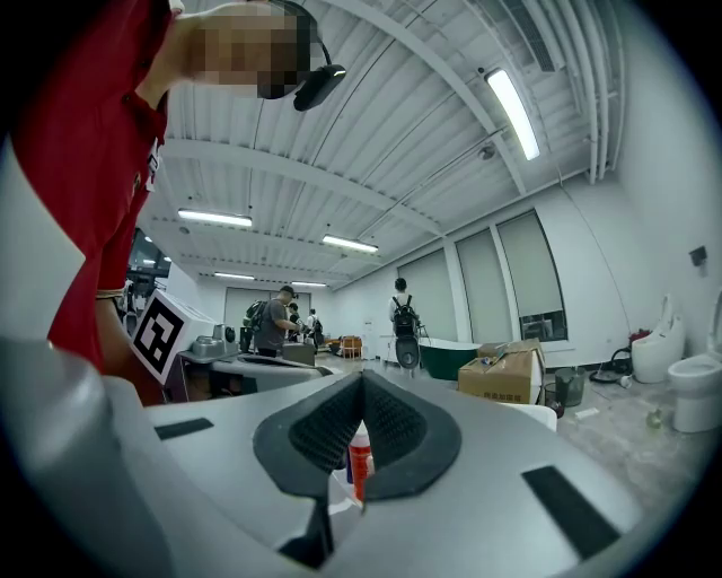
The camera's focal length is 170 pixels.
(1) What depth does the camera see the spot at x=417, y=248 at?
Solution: ~419.3 cm
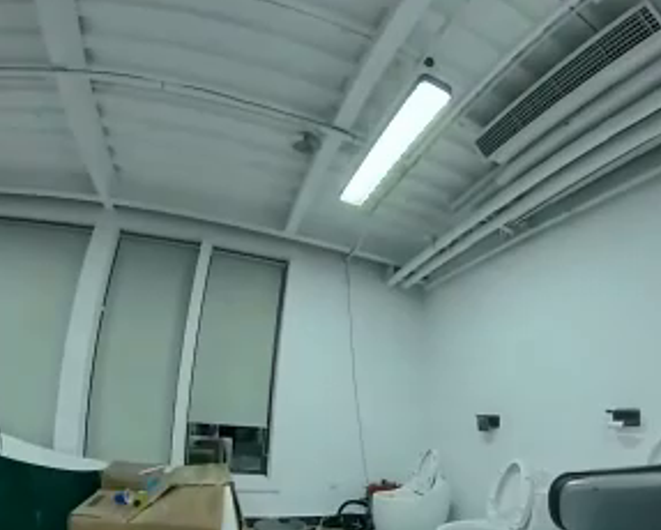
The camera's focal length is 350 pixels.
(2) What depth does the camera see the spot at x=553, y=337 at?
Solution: ~214.0 cm
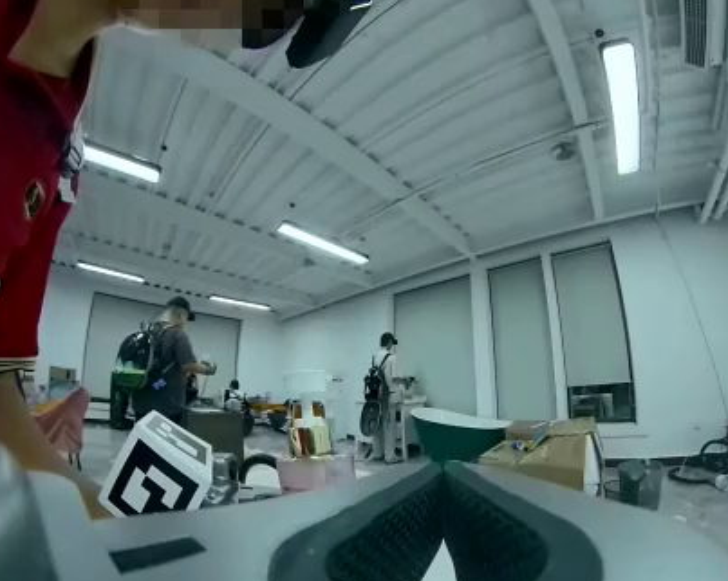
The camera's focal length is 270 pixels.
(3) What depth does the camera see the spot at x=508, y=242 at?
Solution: ~321.9 cm
